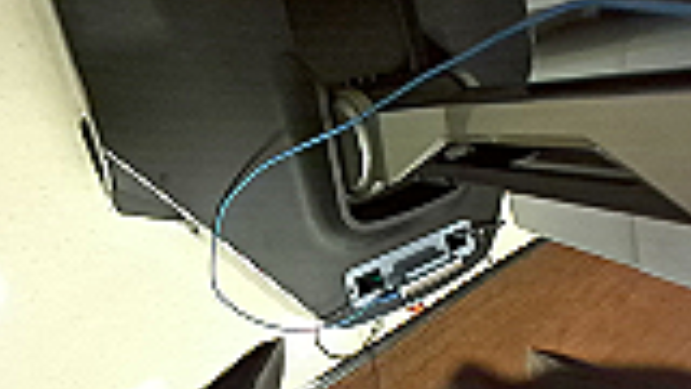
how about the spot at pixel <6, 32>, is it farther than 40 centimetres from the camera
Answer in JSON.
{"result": true}
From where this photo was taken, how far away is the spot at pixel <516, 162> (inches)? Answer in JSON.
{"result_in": 12.8}
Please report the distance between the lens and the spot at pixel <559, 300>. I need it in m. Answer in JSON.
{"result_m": 1.376}
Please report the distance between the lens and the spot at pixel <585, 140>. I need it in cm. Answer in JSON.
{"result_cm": 24.6}
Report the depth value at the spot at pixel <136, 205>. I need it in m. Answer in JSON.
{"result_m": 0.471}
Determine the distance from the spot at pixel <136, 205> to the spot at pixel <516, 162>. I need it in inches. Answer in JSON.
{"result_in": 16.6}
